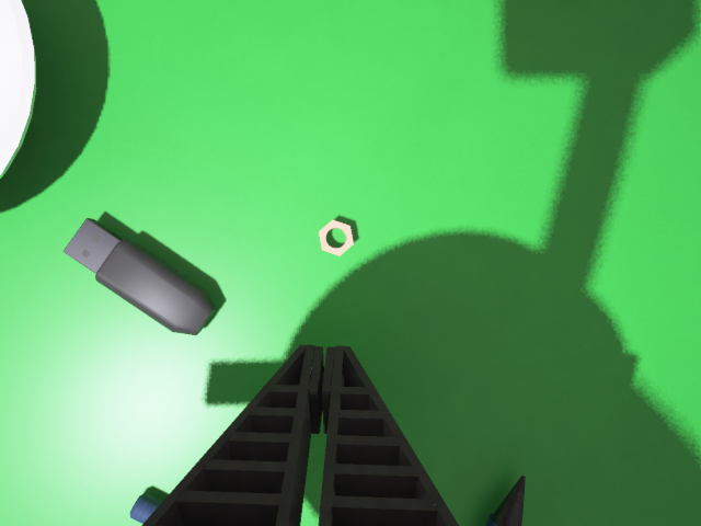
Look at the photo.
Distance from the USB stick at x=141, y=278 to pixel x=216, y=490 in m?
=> 0.068 m
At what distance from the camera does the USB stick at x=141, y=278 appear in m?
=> 0.143 m
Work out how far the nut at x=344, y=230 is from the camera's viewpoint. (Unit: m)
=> 0.151 m
